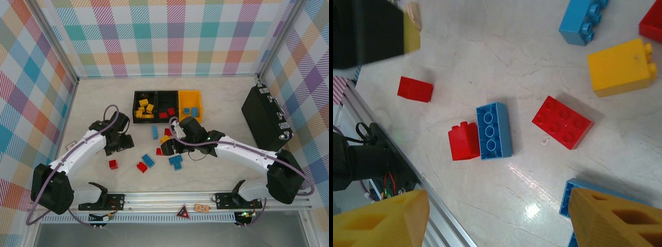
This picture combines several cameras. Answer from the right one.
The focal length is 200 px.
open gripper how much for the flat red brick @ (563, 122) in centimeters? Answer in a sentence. The breadth of the flat red brick @ (563, 122) is about 3.1 cm.
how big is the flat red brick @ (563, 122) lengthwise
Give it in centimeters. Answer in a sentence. Along its longest axis, the flat red brick @ (563, 122) measures 4.9 cm.
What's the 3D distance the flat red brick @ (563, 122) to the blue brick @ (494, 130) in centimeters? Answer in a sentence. The real-world distance between the flat red brick @ (563, 122) and the blue brick @ (494, 130) is approximately 7.8 cm.
